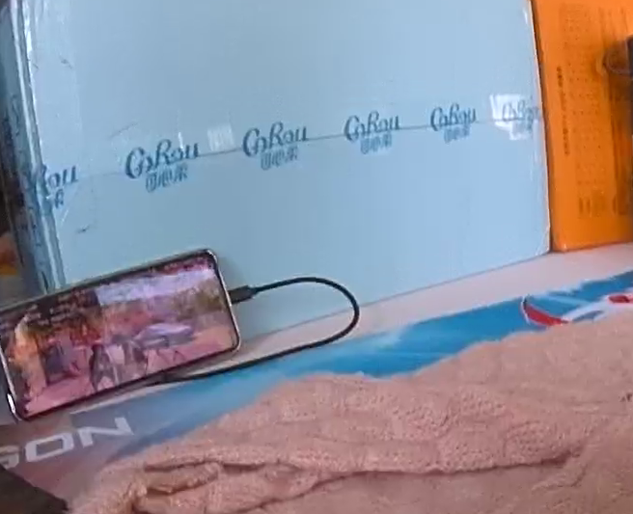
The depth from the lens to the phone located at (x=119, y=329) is 448mm.
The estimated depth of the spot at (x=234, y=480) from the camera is 257mm.
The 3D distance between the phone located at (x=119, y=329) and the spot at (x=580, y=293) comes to 335mm.
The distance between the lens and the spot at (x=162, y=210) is 475mm.
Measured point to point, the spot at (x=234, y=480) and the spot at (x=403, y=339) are 228mm apart.
